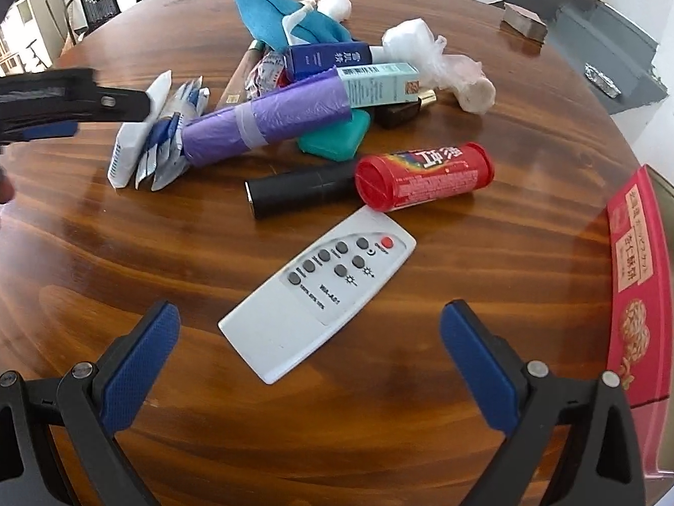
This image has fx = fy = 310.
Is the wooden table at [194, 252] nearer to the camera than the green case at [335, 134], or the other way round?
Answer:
wooden table
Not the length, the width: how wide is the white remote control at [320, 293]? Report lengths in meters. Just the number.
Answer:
0.04
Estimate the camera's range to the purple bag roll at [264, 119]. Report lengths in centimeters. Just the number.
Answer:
18
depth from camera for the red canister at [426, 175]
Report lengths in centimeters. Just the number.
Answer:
16
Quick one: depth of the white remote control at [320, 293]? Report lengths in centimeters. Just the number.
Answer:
15
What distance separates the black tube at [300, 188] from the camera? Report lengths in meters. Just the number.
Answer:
0.17
